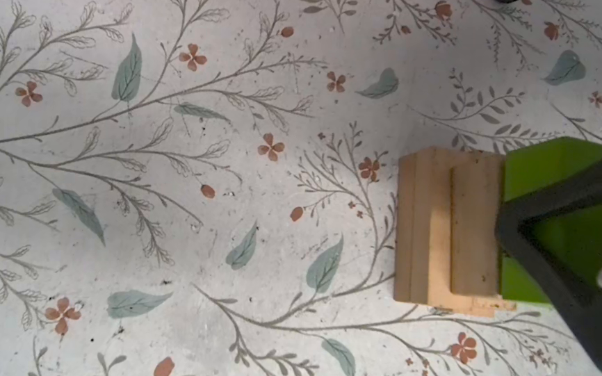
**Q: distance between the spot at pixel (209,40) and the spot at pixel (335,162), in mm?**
94 millimetres

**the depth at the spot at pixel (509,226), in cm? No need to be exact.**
21 centimetres

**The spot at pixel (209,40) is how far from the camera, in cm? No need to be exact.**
25 centimetres

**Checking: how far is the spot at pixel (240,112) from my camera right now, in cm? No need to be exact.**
25 centimetres

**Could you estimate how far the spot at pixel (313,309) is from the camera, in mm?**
254 millimetres

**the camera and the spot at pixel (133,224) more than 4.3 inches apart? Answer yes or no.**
Yes

